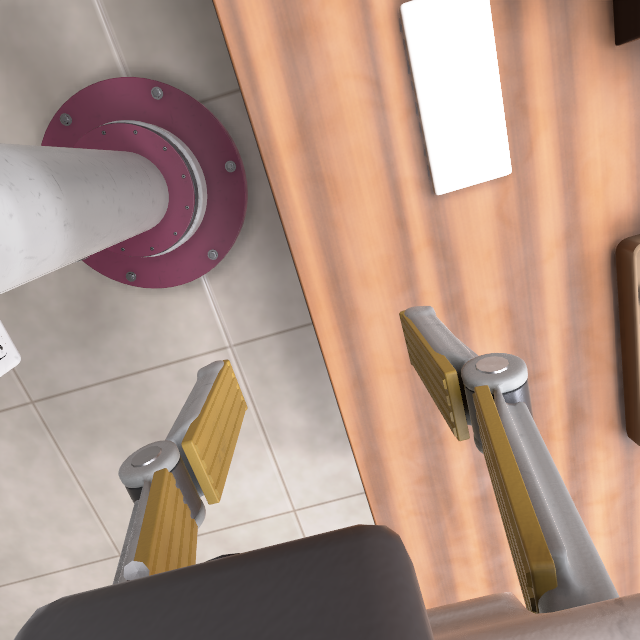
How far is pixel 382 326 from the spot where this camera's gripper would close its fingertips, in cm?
22.0

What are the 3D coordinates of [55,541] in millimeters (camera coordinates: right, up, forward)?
(-856, -717, 1447)

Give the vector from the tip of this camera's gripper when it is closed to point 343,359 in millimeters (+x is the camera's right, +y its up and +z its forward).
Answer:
(20, -12, 222)

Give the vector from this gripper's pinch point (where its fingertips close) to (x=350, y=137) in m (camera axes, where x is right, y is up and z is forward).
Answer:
(0.022, 0.159, 0.162)

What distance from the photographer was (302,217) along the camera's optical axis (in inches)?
13.82

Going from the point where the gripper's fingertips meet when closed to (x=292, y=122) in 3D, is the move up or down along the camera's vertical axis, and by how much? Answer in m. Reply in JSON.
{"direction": "up", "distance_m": 0.168}

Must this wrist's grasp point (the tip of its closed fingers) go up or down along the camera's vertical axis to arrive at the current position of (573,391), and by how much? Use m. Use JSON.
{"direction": "down", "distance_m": 0.043}

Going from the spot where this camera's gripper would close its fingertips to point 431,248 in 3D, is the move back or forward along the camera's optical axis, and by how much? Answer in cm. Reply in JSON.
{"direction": "forward", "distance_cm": 19.2}

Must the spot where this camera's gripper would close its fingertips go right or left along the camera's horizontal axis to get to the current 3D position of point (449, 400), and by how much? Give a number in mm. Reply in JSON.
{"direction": "right", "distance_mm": 37}

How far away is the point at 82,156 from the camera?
67.1 cm

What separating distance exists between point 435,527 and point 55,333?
1140 millimetres

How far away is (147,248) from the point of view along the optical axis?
1008 mm

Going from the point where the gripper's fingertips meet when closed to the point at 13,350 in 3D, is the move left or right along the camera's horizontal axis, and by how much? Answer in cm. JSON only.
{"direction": "left", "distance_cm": 25.2}

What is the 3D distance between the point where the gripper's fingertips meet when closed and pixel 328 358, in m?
0.221

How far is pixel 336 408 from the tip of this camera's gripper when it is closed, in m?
1.177

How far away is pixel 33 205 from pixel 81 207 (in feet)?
0.343

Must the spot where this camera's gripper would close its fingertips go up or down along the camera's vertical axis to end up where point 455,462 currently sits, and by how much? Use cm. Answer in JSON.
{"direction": "down", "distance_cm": 11.5}

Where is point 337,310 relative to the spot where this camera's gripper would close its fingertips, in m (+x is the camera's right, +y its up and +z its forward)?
(0.014, 0.031, 0.206)

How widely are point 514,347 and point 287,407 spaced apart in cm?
98.6

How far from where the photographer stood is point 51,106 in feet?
3.383
